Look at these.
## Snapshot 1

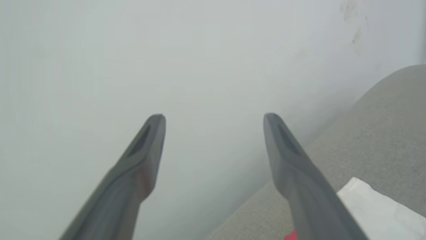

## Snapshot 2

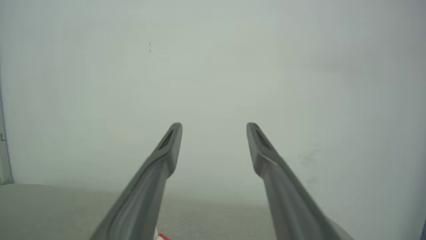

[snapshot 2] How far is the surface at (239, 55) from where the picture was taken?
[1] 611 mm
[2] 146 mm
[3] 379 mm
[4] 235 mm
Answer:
[1] 611 mm
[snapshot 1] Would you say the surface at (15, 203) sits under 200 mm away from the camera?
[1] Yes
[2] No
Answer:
[2] No
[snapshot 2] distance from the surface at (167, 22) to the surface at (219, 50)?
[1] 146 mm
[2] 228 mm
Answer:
[2] 228 mm
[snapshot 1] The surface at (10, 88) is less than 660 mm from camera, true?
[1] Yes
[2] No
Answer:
[1] Yes
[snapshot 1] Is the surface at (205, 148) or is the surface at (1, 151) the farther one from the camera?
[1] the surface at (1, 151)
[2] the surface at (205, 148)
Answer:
[2] the surface at (205, 148)
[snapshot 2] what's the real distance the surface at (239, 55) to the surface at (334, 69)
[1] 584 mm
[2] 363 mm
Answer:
[2] 363 mm
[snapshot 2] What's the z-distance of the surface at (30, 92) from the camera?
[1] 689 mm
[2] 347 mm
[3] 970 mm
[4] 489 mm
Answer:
[1] 689 mm
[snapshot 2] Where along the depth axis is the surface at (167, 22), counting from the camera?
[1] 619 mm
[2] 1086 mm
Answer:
[1] 619 mm
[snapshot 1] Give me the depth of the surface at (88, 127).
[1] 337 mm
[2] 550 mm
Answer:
[1] 337 mm
